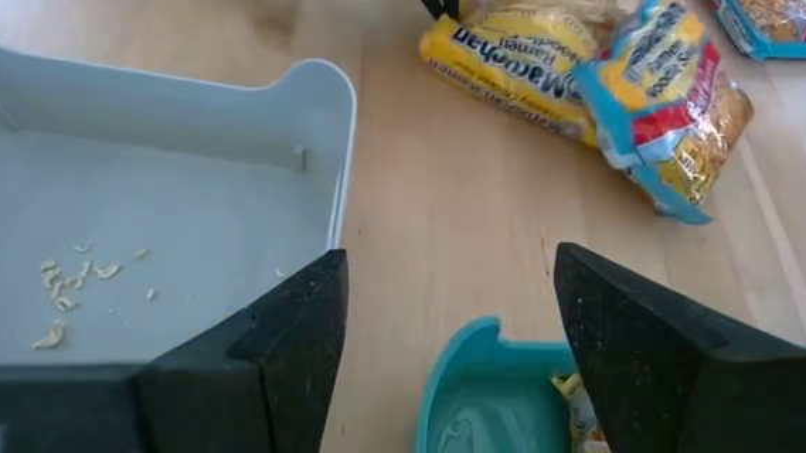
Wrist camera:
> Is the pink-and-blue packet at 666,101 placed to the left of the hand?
no
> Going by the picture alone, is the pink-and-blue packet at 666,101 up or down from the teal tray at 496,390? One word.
up
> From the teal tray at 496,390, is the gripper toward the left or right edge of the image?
left
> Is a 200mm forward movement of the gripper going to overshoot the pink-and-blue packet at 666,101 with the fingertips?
yes
